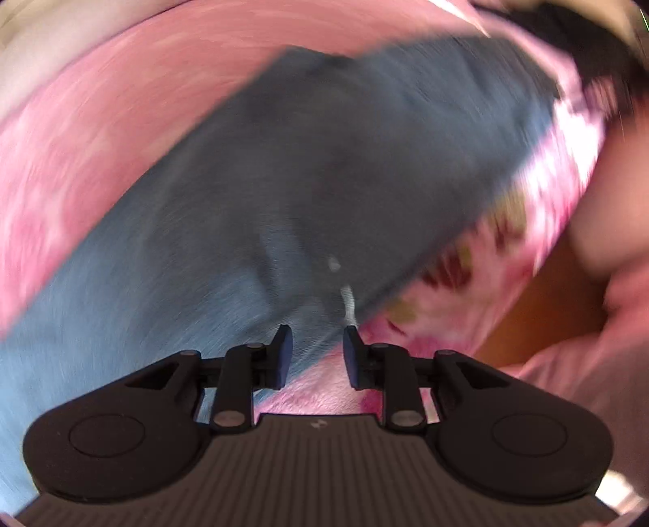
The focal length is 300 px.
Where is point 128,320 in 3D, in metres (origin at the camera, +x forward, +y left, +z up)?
(0.183, 0.137, -0.041)

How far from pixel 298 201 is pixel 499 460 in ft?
0.657

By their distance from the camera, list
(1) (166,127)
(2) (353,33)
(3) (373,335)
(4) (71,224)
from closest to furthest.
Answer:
1. (3) (373,335)
2. (4) (71,224)
3. (1) (166,127)
4. (2) (353,33)

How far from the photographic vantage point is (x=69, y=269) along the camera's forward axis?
0.649 feet

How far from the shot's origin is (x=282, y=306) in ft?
0.621

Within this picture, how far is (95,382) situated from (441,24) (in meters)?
0.675

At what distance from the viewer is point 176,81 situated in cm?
31.1

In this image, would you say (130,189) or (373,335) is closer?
(373,335)

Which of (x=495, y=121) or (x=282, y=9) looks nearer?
(x=495, y=121)

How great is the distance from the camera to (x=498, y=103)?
0.246 metres

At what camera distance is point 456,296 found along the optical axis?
192mm

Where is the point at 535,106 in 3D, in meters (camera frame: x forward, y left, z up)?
(0.253, -0.251, 0.183)

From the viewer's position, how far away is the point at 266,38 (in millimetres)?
350

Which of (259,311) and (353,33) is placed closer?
(259,311)

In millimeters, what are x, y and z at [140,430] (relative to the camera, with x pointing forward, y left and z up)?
(49, 38, -36)

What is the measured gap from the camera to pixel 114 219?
216mm

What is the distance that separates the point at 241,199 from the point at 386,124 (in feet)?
0.442

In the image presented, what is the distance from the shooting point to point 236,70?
31.5 centimetres

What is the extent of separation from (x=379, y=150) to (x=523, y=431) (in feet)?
0.719

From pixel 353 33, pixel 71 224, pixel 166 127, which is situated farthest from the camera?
pixel 353 33

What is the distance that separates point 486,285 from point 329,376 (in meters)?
0.128

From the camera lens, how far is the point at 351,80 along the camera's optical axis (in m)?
0.252

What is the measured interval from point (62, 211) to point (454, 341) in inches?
14.88
